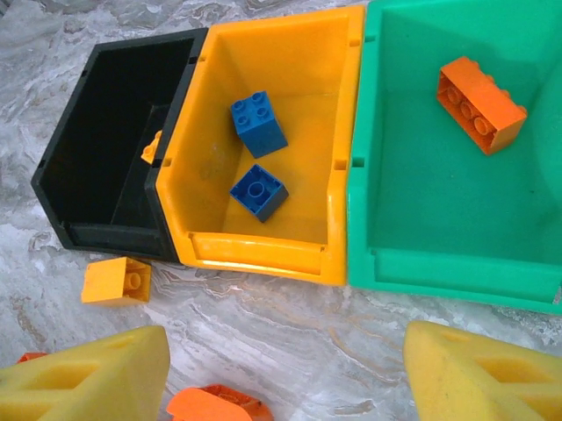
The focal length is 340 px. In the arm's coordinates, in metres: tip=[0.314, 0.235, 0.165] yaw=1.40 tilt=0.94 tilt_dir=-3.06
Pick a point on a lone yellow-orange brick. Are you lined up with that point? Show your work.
Lone yellow-orange brick: at (116, 281)
Where the gripper would land if lowered straight down: (360, 360)
Gap right in the image: about -0.173 m
Gap up in the image: about 0.060 m
Image right, in the arm's axes = (cos(yaw), sin(yaw)) = (cos(1.40), sin(1.40)) = (0.170, 0.985)
Image up, in the arm's axes = (-sin(yaw), cos(yaw)) = (-0.985, 0.170)
Move = gap right * image right + gap up * image up = -0.173 * (0.170, 0.985) + 0.060 * (-0.985, 0.170) = (-0.089, -0.160) m
Goal = tip + move = (0.314, 0.235) + (-0.089, -0.160) = (0.225, 0.075) m
Distance to move = sqrt((-0.089)^2 + (-0.160)^2) = 0.183 m
Lined up (within 0.02 m)? 0.183 >= 0.02, so no
